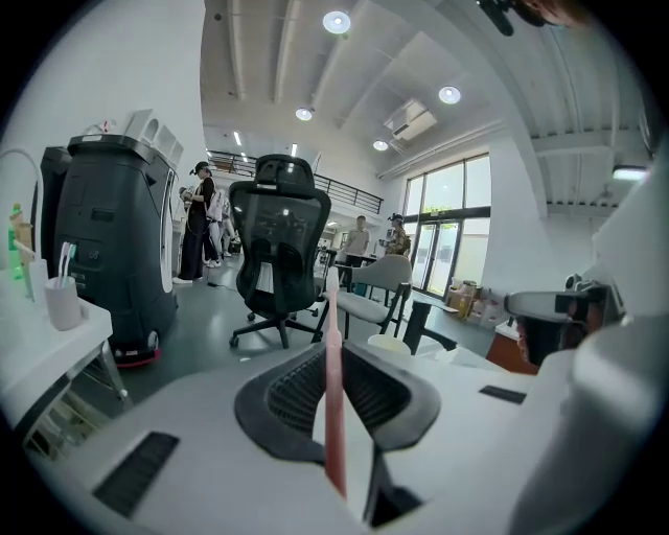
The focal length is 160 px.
- Report the depth value at pixel (430, 160).
Options: 13.0 feet | 28.5 feet | 62.4 feet | 6.0 feet
- 13.0 feet
- So how far away from us is pixel (387, 385) in this picture?
Options: 0.3 feet | 0.2 feet
- 0.2 feet
- Please tell me the depth of pixel (313, 205) as seen from the camera.
Options: 2.0 feet | 16.0 feet | 8.0 feet | 4.0 feet
- 2.0 feet
- depth of pixel (376, 133)
Options: 15.0 feet | 27.5 feet
- 15.0 feet
